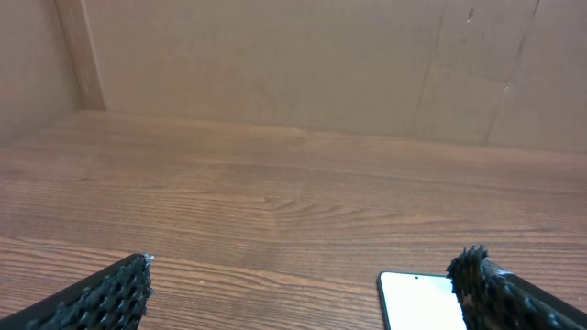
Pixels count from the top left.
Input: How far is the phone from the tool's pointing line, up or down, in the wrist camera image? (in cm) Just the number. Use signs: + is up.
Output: -16.3
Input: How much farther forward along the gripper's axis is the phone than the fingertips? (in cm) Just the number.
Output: 11.5
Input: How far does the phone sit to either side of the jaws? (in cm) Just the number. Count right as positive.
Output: 11.6
